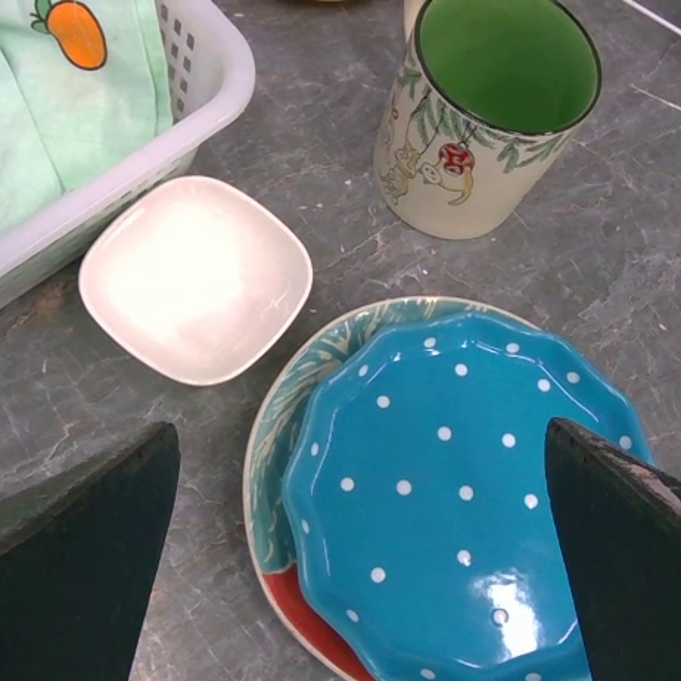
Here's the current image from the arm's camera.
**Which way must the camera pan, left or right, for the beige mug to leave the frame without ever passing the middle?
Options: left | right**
left

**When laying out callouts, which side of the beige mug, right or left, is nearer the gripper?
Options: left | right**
left

